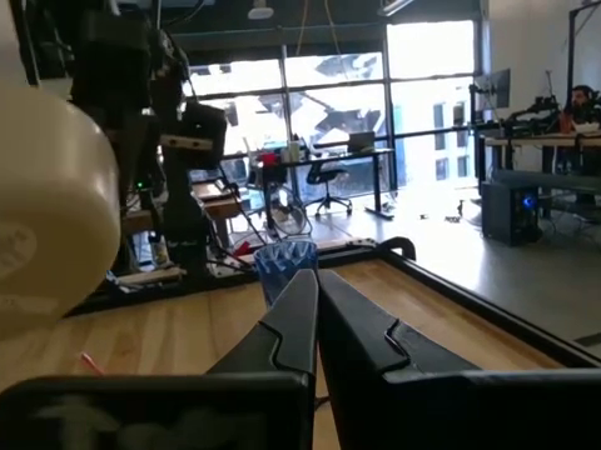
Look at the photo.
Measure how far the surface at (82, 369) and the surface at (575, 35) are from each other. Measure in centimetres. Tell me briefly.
I get 503.0cm.
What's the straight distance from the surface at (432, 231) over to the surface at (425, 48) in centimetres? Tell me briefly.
Roughly 237.3cm.
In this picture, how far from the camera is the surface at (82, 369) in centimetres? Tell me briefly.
51.6cm from the camera.
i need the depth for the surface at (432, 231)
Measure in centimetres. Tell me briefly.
I'd estimate 409.0cm.
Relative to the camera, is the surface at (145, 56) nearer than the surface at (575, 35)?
Yes
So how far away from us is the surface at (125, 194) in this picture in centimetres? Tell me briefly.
Depth: 28.4cm.
